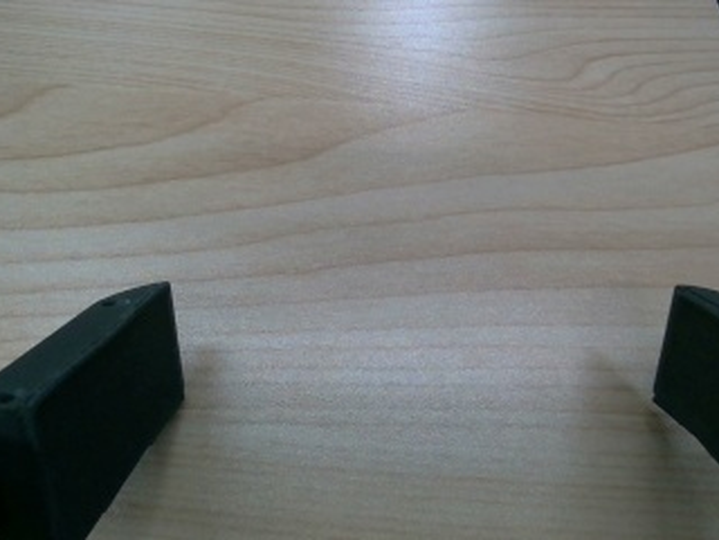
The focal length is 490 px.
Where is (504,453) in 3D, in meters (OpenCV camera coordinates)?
(0.028, 0.035, 0.093)

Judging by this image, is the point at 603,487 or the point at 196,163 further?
the point at 196,163

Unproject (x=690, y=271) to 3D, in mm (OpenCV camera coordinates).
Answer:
(78, 0, 111)

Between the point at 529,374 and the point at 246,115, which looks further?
the point at 246,115

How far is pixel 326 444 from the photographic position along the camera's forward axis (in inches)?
3.67

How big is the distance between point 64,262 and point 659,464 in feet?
0.432

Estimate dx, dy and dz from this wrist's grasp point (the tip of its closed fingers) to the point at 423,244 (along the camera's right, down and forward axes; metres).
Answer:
(0.002, -0.013, 0.002)

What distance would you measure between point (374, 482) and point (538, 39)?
0.136m

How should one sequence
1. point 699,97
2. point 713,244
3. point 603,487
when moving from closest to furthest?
point 603,487
point 713,244
point 699,97

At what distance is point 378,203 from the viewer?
0.391 ft

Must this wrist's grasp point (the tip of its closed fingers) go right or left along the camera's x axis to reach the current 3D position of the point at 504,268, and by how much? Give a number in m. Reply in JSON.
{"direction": "right", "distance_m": 0.021}

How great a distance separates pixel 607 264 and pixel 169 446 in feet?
0.334

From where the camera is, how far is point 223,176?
4.82 inches

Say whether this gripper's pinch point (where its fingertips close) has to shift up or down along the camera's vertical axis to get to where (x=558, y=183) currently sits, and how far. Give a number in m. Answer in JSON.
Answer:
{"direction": "up", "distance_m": 0.029}

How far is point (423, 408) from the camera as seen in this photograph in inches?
3.80

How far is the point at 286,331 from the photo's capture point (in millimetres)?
104

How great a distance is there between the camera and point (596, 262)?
0.112m

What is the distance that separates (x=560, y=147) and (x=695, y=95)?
0.049 meters

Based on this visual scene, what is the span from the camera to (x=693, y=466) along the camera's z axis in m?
0.091

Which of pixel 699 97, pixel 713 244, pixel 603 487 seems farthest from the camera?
pixel 699 97

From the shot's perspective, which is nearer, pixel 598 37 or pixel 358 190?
pixel 358 190

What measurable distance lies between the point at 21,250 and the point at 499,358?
109 mm

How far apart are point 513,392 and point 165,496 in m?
0.069

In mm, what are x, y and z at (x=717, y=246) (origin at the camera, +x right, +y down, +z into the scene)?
(87, -6, 114)

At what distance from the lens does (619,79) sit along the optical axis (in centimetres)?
14.1

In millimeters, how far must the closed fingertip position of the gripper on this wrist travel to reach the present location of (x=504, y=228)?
28

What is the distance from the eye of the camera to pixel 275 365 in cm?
10.0
